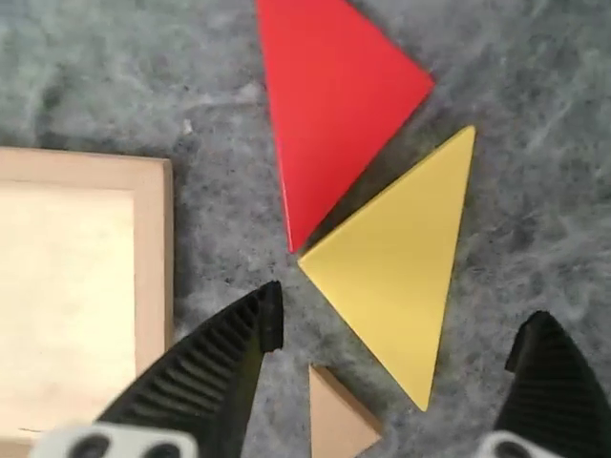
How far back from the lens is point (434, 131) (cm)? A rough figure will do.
approximately 14 cm

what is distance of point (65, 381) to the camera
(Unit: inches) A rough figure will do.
approximately 6 in

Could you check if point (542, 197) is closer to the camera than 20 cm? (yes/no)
yes

